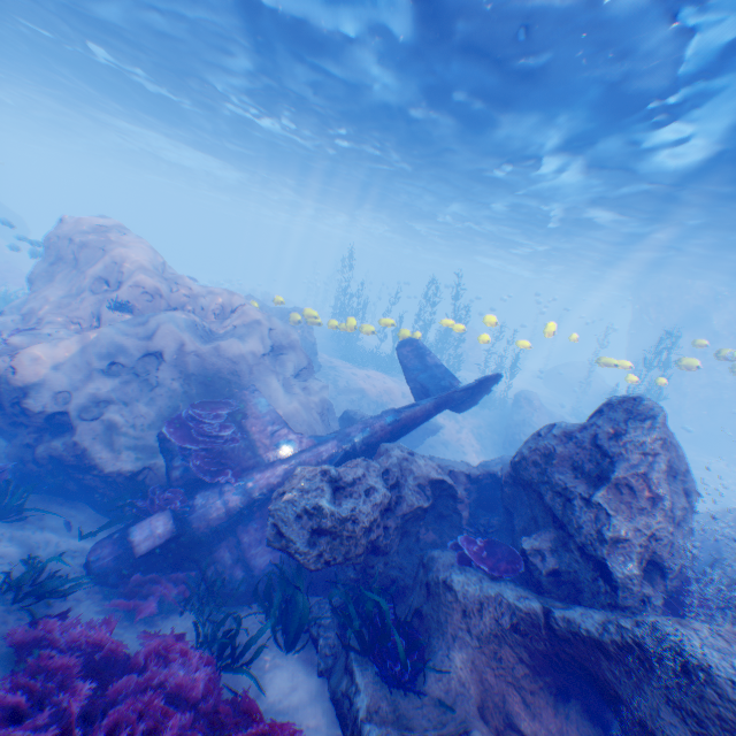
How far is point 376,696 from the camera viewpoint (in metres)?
4.80

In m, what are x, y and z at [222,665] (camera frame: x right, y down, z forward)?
(-2.03, 4.16, 5.14)

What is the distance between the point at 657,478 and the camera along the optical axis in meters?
5.47

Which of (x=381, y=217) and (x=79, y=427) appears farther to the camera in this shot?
(x=381, y=217)

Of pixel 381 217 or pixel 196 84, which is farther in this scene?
pixel 381 217

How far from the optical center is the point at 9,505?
7312 mm

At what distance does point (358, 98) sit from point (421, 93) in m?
2.92

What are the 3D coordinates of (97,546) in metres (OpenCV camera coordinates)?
(-5.33, 3.52, 7.24)

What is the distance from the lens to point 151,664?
483cm

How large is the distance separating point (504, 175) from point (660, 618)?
19.4 m

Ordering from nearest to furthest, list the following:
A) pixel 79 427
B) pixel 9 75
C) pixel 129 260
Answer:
pixel 79 427 < pixel 129 260 < pixel 9 75

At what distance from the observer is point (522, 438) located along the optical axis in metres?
20.2

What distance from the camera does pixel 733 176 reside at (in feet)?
43.2

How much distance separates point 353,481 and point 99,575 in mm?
5118

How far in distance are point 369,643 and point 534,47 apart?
45.4 feet

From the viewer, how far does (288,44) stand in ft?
40.4

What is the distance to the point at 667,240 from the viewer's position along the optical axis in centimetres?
2186

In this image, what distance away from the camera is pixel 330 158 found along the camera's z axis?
23094 millimetres

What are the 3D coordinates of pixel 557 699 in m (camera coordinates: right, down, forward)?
(2.63, 4.62, 5.12)

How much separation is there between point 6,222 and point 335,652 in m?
21.4

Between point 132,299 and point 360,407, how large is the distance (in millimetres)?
10685

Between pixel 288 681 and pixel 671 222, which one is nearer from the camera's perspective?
pixel 288 681

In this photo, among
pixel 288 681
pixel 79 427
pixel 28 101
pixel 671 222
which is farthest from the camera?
pixel 28 101
